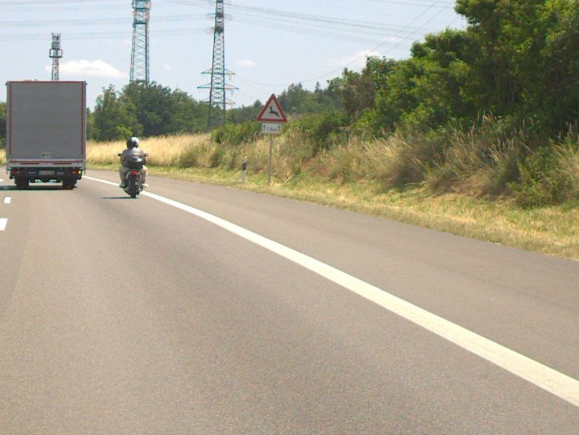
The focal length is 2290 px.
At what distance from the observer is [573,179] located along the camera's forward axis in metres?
45.1

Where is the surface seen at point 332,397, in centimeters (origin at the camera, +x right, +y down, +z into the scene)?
(25, 107, 1380)

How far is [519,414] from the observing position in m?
13.0

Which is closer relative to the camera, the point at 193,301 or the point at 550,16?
the point at 193,301

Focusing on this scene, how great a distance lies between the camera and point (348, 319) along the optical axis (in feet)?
64.5

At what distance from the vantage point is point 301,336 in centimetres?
1788

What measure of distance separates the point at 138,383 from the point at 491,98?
52.9 meters

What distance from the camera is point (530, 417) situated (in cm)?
1279

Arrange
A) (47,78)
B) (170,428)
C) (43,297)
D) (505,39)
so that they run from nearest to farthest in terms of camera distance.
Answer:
1. (170,428)
2. (43,297)
3. (505,39)
4. (47,78)

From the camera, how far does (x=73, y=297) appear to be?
22.2 metres

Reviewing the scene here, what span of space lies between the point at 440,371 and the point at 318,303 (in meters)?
6.33

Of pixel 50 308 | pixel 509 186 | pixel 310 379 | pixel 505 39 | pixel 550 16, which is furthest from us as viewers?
pixel 505 39

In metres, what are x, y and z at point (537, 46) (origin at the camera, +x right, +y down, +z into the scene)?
(6.41, -4.41, 59.98)

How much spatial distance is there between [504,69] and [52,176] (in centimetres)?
1752

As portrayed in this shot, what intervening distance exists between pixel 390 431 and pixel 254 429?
713 millimetres

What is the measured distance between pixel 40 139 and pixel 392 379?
191 ft

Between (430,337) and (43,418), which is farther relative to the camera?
(430,337)

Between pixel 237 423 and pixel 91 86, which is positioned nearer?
pixel 237 423

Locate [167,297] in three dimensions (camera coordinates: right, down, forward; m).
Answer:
(-1.18, 0.77, 22.22)

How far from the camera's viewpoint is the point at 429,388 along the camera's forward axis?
46.9 ft

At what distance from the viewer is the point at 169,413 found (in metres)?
12.8

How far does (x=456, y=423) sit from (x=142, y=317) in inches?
291

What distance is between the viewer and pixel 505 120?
62.5 meters
